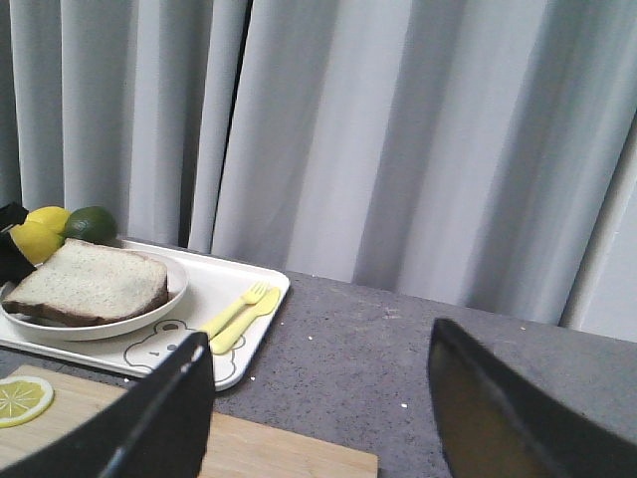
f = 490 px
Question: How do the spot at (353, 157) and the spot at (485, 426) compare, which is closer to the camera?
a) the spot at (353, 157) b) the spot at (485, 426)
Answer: b

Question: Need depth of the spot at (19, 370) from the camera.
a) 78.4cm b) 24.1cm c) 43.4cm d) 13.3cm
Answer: c

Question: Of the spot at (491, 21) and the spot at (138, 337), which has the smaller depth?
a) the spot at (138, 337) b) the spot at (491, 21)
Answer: a

